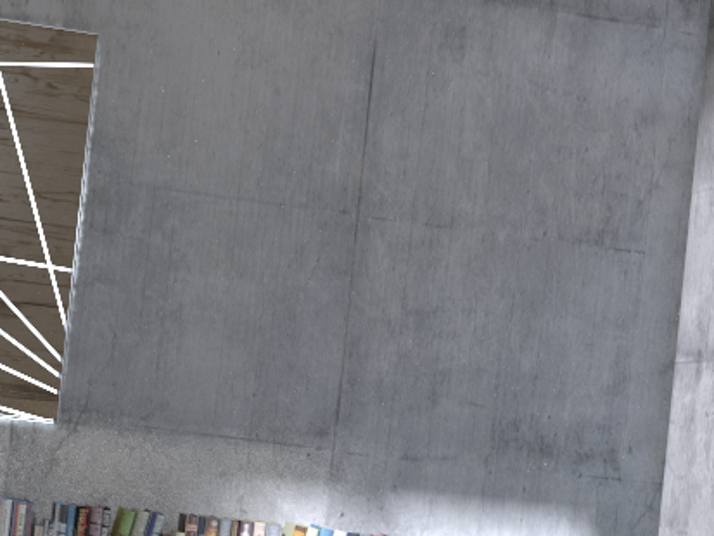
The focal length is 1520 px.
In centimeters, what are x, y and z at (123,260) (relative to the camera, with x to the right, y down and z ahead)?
(-92, -3, 592)

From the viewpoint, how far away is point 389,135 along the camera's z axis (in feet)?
20.5

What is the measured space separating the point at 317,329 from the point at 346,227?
1.41 ft

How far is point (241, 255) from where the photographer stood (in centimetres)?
605

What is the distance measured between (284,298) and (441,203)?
772 millimetres

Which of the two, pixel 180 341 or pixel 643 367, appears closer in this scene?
pixel 180 341

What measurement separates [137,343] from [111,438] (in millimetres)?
387

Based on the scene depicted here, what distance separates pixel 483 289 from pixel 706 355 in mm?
3130

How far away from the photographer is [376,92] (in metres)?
6.26

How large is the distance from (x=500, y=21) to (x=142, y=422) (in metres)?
2.22

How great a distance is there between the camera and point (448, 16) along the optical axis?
6.37 m

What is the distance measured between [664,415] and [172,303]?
7.06ft

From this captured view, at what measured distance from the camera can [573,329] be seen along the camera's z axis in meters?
6.41

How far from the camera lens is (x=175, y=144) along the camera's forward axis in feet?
19.7

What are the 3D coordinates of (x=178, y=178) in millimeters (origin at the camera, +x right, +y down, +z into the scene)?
(-706, -349, 6008)

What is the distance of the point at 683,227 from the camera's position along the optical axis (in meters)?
6.59

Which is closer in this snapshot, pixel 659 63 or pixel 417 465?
pixel 417 465

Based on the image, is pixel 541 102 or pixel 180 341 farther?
pixel 541 102

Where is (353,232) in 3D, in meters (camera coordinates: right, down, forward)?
(-0.02, -0.14, 6.19)

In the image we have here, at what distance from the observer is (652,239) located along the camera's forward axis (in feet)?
21.5

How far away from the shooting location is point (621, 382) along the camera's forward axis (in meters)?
6.45
